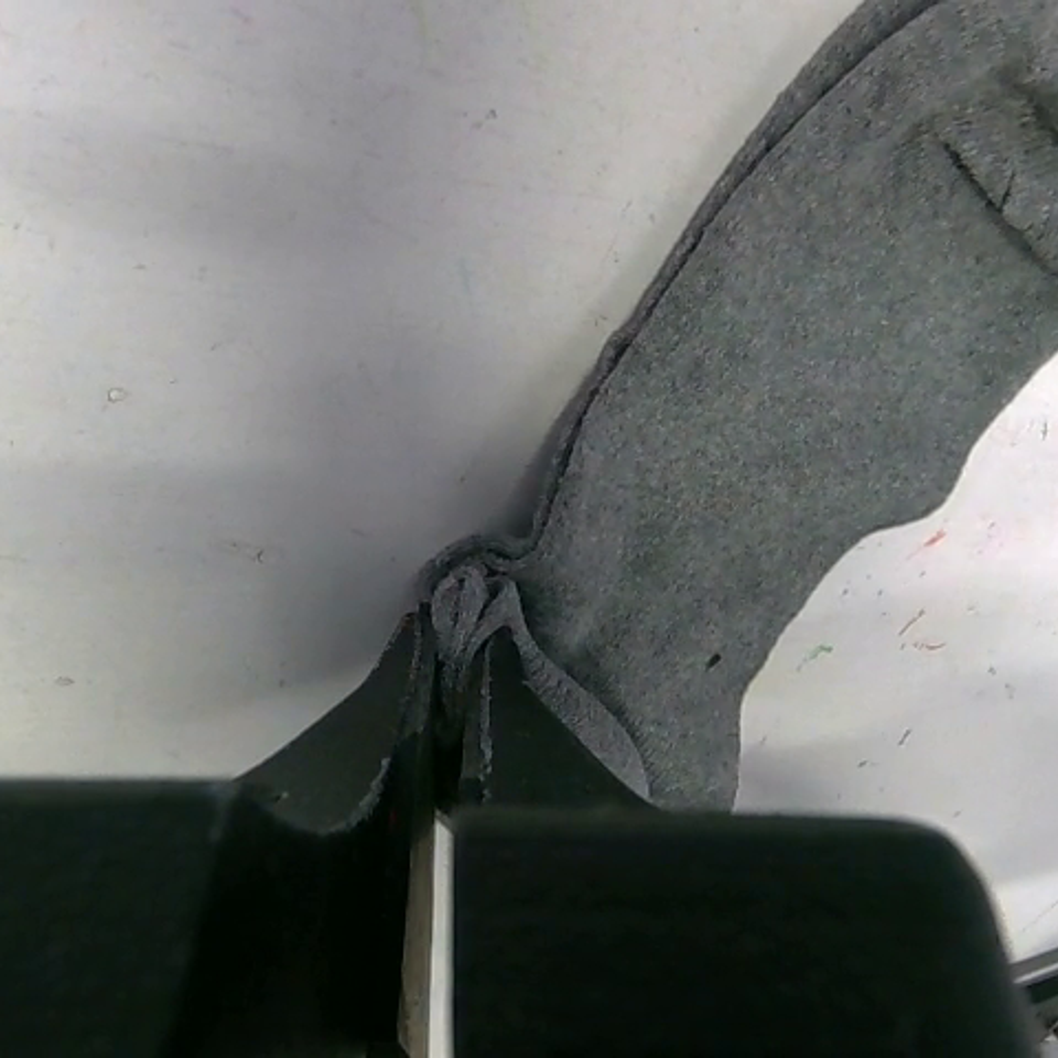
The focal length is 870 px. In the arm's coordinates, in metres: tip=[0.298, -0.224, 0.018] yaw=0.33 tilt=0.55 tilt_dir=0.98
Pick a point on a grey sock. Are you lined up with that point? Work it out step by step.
Grey sock: pixel (935, 203)
Spot straight below the gripper: (447, 611)
Offset right in the image: about 0.091 m
Offset up in the image: about 0.064 m
Image right, in the arm's axes = (cos(yaw), sin(yaw)) = (cos(0.33), sin(0.33)) = (0.946, 0.324)
Image up, in the arm's axes = (-sin(yaw), cos(yaw)) = (-0.324, 0.946)
Move = offset right * image right + offset up * image up = 0.091 * (0.946, 0.324) + 0.064 * (-0.324, 0.946) = (0.065, 0.090) m
New position = tip + move = (0.298, -0.224) + (0.065, 0.090) = (0.363, -0.134) m
Length of the move = sqrt(0.065^2 + 0.090^2) = 0.111 m
Lined up (within 0.02 m)? 0.111 >= 0.02, so no
